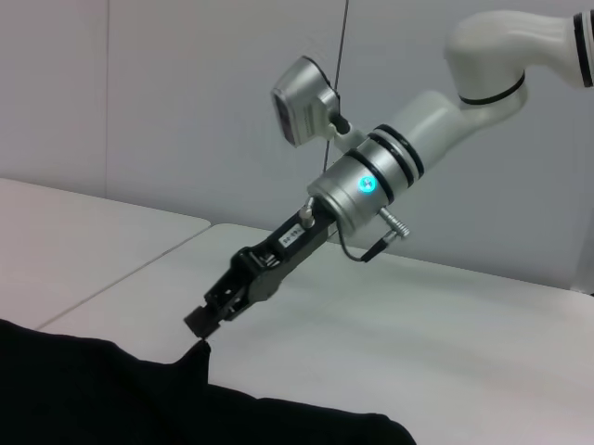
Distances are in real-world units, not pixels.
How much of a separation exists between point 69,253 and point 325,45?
460 millimetres

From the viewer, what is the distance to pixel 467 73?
1.624 ft

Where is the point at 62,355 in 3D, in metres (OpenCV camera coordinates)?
(-0.193, 0.110, 0.484)

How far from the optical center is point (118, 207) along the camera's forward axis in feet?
3.045

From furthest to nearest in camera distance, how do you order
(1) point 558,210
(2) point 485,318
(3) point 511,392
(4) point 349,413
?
(1) point 558,210
(2) point 485,318
(3) point 511,392
(4) point 349,413

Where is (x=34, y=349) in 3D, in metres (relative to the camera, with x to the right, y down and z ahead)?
(-0.219, 0.107, 0.489)

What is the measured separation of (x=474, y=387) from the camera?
525 millimetres

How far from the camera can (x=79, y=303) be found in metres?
0.595

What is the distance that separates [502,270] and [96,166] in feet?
2.214

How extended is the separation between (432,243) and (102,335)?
519 mm

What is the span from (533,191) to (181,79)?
1.819ft

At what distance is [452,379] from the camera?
0.534 m

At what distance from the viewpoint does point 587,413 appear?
19.83 inches

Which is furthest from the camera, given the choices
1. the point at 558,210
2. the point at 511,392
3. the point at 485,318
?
the point at 558,210

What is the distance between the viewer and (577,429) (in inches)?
18.83

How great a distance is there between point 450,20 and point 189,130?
423 mm

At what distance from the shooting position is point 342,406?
0.473m

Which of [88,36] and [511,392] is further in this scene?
[88,36]

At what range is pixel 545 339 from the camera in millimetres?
642

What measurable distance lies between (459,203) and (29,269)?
0.588m

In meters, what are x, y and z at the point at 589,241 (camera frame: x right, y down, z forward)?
(0.427, 0.022, 0.816)

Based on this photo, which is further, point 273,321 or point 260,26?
point 260,26
